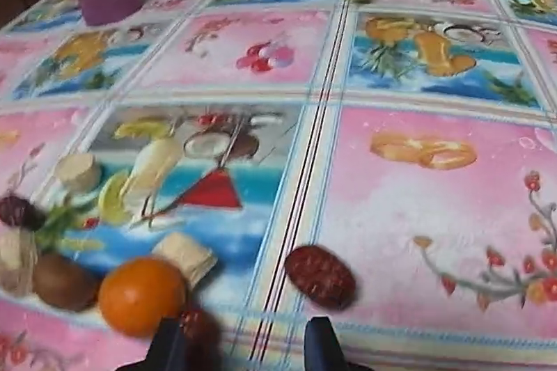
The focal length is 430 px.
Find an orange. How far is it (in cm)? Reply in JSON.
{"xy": [143, 291], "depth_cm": 14.2}
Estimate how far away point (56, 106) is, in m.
0.29
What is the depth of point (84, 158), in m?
0.22
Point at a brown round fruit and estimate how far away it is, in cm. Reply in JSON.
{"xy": [63, 285], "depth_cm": 15.8}
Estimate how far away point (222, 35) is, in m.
0.32
